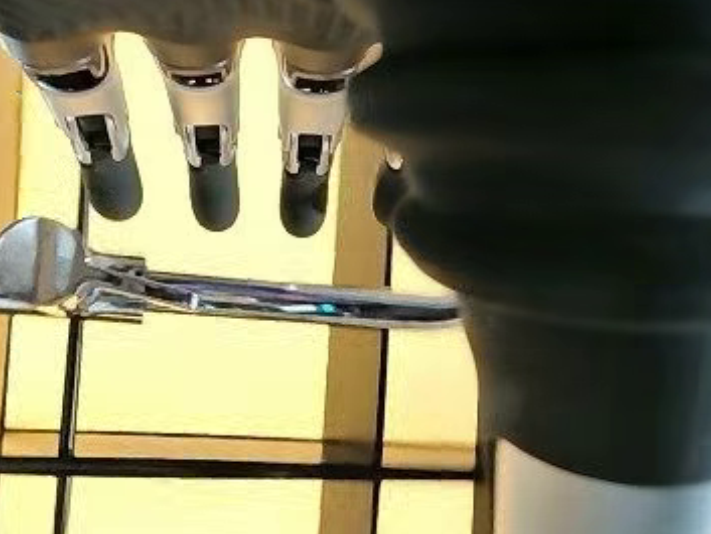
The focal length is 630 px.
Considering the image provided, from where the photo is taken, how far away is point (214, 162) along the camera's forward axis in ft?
0.601

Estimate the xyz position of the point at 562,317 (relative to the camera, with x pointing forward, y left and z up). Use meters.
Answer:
(0.065, -0.020, -0.005)

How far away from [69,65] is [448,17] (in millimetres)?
83

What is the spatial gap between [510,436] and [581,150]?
0.034 meters

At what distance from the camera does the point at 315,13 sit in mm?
95

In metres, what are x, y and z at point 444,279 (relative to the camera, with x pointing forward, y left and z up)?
(0.072, -0.010, -0.002)

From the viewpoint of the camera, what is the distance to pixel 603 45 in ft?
0.184

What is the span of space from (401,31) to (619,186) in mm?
24

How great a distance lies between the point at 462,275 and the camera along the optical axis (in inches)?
2.74

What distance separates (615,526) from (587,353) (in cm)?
2.2

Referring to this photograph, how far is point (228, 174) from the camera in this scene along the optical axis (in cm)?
19.0

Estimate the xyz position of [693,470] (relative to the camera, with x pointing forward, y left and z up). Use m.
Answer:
(0.069, -0.035, -0.021)

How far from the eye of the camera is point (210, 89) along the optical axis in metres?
0.157

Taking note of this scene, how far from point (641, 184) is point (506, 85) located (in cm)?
1.4

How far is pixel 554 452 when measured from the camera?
0.072 meters

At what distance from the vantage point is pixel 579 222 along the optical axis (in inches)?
2.43

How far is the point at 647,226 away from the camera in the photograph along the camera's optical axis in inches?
2.36
